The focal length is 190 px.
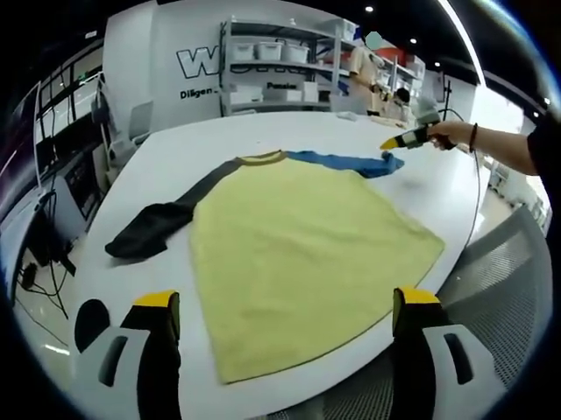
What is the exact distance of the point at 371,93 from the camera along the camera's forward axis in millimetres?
1315

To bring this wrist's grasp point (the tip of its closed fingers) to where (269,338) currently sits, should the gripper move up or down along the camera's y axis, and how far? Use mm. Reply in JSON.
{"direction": "down", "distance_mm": 70}

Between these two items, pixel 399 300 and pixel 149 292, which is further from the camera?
pixel 149 292

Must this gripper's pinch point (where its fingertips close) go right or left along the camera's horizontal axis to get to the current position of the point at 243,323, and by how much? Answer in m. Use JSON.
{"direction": "left", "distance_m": 0.038}

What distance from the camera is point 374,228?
268mm

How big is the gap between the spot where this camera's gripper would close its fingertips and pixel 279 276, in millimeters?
82

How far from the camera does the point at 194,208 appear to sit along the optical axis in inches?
11.17

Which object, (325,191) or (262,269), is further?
(325,191)

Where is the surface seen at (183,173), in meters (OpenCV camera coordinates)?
(-0.243, -0.088, 0.395)

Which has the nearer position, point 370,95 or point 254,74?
point 370,95

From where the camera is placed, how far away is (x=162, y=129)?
1954 millimetres

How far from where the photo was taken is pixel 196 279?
0.19m

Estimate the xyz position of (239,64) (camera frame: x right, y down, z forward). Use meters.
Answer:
(-0.501, -1.627, 1.557)

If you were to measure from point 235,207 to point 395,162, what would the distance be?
19.89 inches

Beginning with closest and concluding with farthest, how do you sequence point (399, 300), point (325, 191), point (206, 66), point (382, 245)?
point (399, 300)
point (382, 245)
point (325, 191)
point (206, 66)

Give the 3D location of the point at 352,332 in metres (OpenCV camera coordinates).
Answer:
(0.068, 0.124, 0.148)

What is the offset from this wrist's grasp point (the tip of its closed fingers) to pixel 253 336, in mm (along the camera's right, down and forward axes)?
(-27, 69, 21)

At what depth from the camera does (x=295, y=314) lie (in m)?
0.17

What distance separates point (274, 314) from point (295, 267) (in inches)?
2.54

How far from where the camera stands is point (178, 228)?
0.831 feet

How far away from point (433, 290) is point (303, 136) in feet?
1.98

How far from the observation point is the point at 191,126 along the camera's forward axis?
2.689ft

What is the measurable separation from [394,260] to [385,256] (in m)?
0.02

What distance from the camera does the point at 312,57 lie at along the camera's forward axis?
226.1 centimetres

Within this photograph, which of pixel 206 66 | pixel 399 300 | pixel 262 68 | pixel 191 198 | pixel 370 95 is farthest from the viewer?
pixel 262 68

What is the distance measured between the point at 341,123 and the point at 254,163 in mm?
724

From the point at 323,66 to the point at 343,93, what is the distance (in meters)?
1.07
